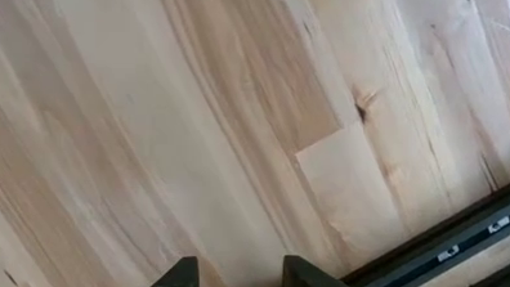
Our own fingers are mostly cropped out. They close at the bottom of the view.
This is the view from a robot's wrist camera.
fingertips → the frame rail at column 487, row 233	22.7 cm
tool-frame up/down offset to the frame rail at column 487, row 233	down 5.5 cm
